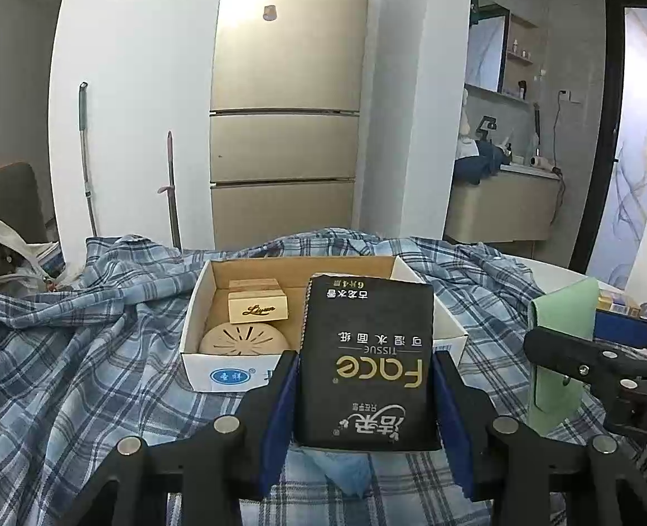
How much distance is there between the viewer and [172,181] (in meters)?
1.269

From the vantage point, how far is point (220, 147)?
1.089 m

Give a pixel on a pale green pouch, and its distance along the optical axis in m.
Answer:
(568, 309), 0.153 m

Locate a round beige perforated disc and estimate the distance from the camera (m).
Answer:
(246, 341), 0.301 m

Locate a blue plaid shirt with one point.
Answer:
(59, 368)

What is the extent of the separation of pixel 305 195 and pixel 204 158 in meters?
0.660

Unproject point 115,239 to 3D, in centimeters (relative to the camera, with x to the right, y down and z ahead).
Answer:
(-32.5, -3.8, 46.0)

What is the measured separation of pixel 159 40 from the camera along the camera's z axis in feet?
4.073

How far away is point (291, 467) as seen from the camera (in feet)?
0.648

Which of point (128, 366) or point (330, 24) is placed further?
point (330, 24)

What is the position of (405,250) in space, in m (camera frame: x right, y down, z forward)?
(0.120, -0.019, 0.496)

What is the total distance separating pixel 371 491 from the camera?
0.594 feet

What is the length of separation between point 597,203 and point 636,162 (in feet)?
1.239

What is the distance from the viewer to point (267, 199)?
1.205 meters

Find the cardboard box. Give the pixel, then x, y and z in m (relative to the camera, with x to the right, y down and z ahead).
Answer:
(232, 374), at (-0.072, 0.085, 0.250)

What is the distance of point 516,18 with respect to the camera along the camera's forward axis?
5.041 feet

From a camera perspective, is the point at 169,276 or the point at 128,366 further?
the point at 169,276

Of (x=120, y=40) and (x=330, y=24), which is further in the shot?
(x=120, y=40)

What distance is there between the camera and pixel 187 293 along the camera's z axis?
408 millimetres

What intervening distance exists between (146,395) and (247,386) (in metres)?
0.084

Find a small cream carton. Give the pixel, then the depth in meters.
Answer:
(259, 308), 0.322 meters

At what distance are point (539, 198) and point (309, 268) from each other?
170.9 centimetres
